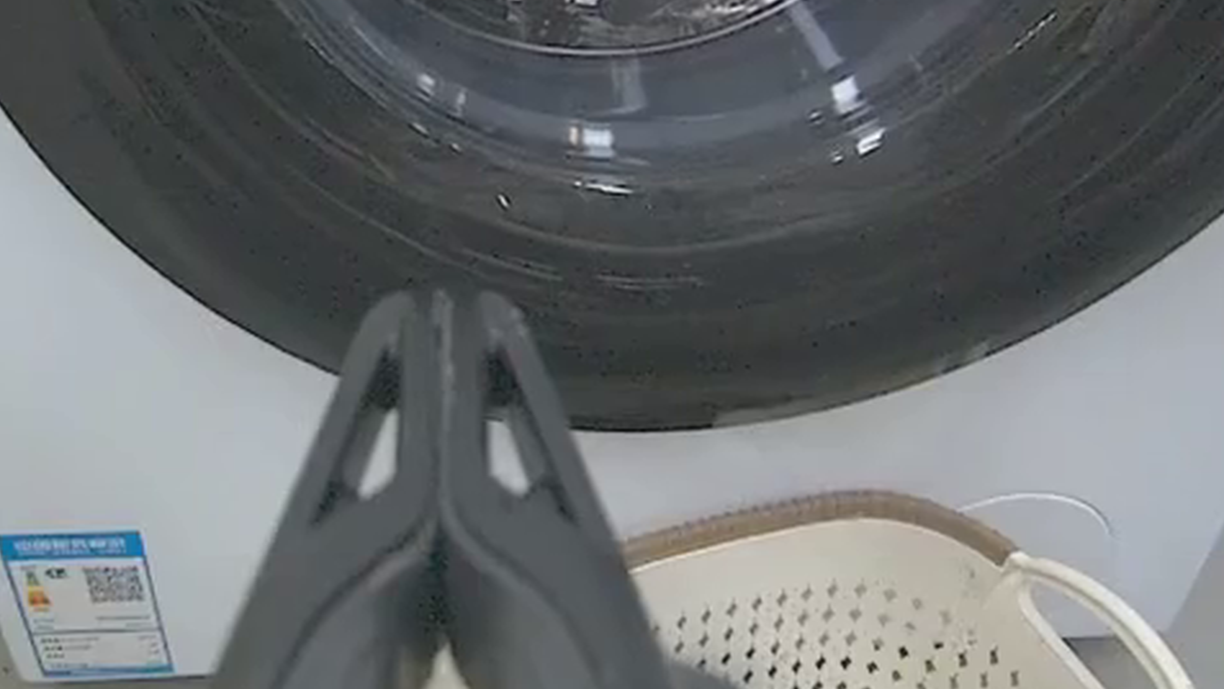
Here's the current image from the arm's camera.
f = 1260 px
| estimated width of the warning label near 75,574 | 3 in |
